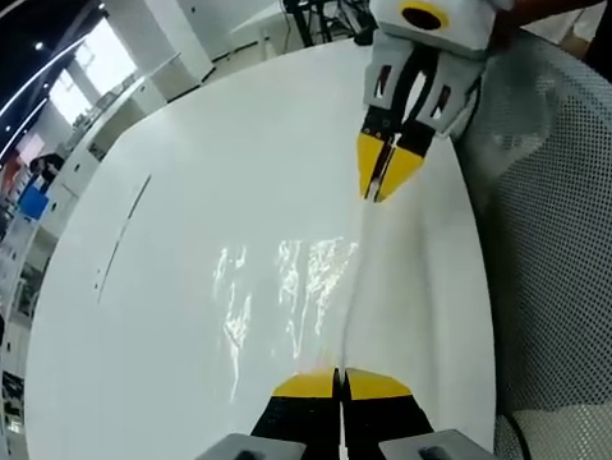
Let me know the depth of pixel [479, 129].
Approx. 242 millimetres
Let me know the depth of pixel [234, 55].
Approx. 4149 millimetres
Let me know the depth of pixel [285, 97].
Approx. 494 millimetres
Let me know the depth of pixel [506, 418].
Approx. 134 millimetres
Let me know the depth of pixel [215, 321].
Approx. 272 millimetres
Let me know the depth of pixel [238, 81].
Approx. 684 millimetres
